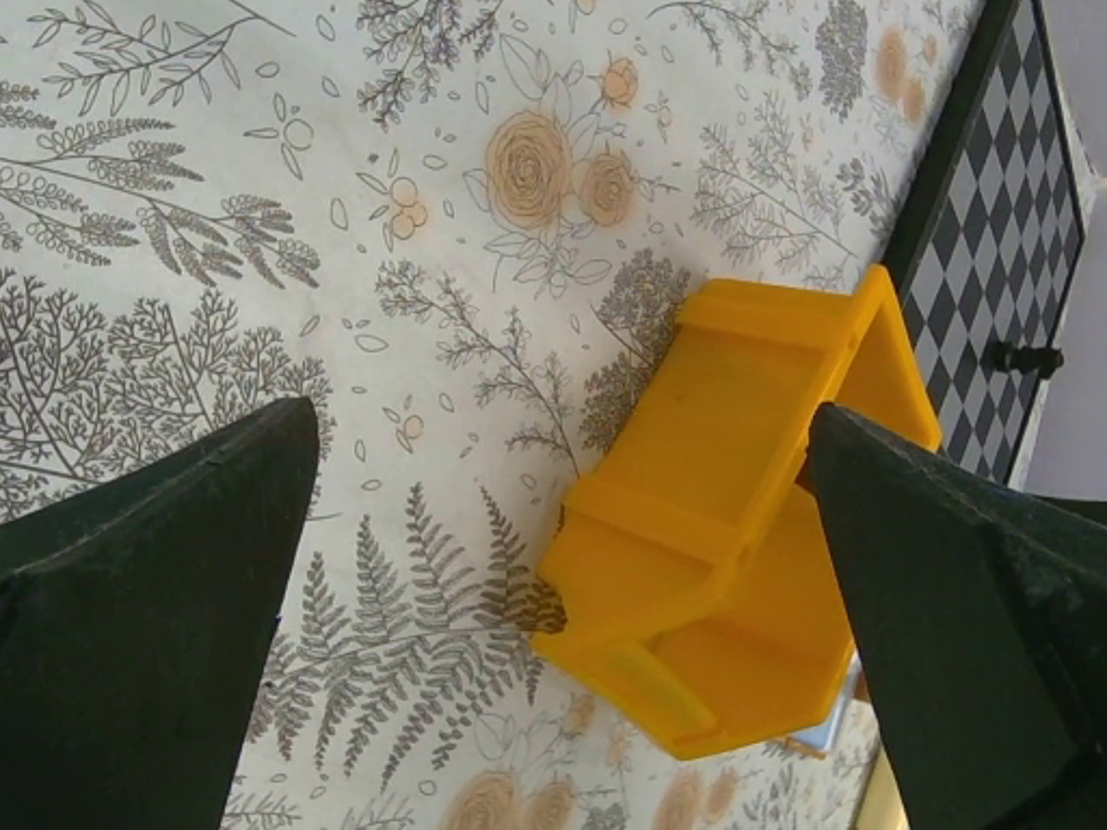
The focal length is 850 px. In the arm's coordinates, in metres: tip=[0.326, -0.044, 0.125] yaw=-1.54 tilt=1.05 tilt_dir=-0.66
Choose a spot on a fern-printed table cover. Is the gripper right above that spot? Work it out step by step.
Fern-printed table cover: pixel (368, 106)
Where the gripper would land: (254, 344)
Offset right in the image ≈ 0.036 m
Offset up in the image ≈ 0.064 m
Image right, in the arm's axes = (cos(yaw), sin(yaw)) = (cos(-1.54), sin(-1.54)) = (0.031, -1.000)
Image up, in the arm's axes = (-sin(yaw), cos(yaw)) = (1.000, 0.031)
Move = offset right × image right + offset up × image up = 0.036 × (0.031, -1.000) + 0.064 × (1.000, 0.031) = (0.065, -0.034) m
Target = tip + move = (0.326, -0.044) + (0.065, -0.034) = (0.391, -0.078) m
Length of the move = √(0.065² + (-0.034)²) = 0.073 m
Lined up (within 0.02 m)? 0.073 ≥ 0.02, so no
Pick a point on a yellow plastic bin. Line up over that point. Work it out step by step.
Yellow plastic bin: pixel (686, 565)
Where the gripper would land: (254, 344)
Offset right in the image ≈ 0.113 m
Offset up in the image ≈ -0.079 m
Image right, in the arm's axes = (cos(yaw), sin(yaw)) = (cos(-1.54), sin(-1.54)) = (0.031, -1.000)
Image up, in the arm's axes = (-sin(yaw), cos(yaw)) = (1.000, 0.031)
Move = offset right × image right + offset up × image up = 0.113 × (0.031, -1.000) + (-0.079) × (1.000, 0.031) = (-0.075, -0.115) m
Target = tip + move = (0.326, -0.044) + (-0.075, -0.115) = (0.251, -0.159) m
Length of the move = √((-0.075)² + (-0.115)²) = 0.137 m
Already lined up (within 0.02 m)? 0.137 ≥ 0.02, so no
